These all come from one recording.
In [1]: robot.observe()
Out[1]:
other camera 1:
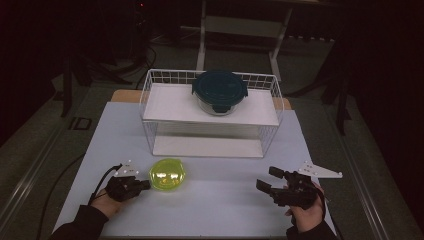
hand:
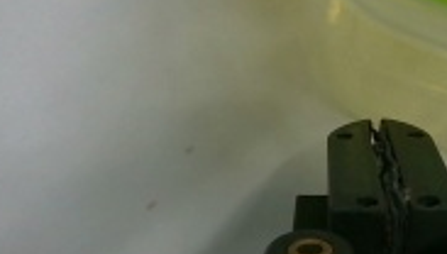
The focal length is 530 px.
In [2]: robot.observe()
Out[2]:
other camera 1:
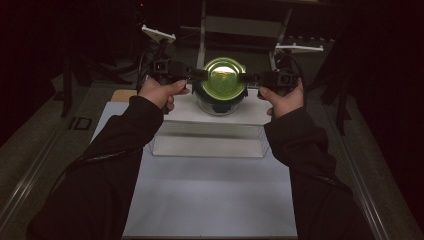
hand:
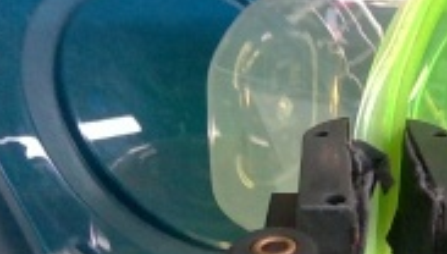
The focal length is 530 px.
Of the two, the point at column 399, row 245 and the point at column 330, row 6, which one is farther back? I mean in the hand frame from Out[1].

point at column 330, row 6

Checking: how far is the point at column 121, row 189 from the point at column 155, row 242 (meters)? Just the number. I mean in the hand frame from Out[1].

0.014

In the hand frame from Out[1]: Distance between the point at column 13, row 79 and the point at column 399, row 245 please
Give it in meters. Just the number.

0.099

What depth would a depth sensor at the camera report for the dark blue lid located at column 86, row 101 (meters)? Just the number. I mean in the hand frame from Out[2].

0.160

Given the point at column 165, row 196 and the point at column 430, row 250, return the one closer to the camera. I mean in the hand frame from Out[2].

point at column 430, row 250

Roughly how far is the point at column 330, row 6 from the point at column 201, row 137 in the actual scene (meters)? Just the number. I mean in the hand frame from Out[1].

0.046

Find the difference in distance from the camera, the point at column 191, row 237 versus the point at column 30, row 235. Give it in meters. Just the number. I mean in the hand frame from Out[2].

0.021

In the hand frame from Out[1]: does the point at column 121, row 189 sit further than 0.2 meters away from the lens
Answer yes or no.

no

